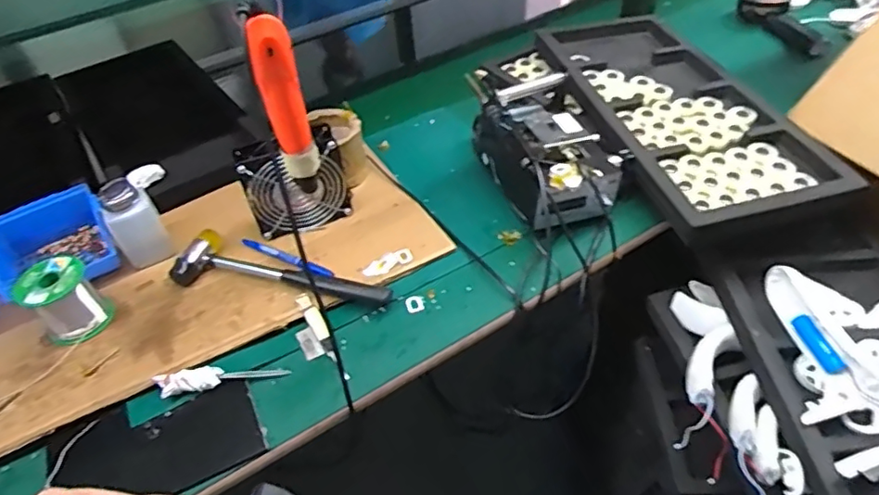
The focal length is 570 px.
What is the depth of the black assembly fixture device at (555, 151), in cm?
72.3
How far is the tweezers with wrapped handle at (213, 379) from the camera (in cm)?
58.6
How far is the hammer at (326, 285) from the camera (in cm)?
65.8
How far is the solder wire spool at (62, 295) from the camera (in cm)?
62.5
